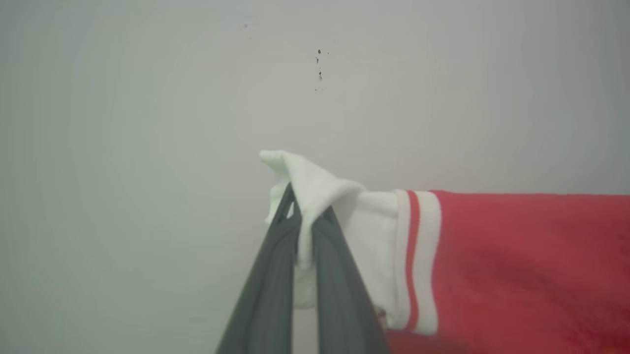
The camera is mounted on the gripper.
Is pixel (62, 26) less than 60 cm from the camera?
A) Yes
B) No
A)
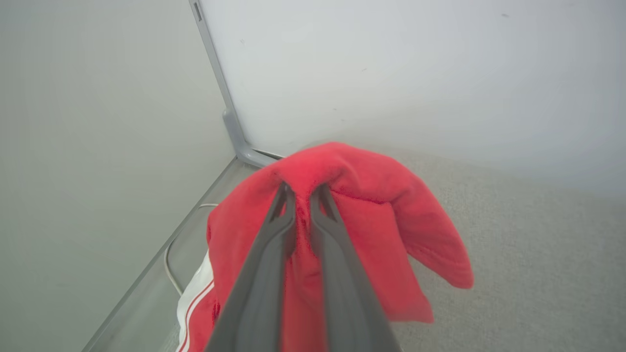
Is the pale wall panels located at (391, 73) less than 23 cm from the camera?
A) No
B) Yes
A)
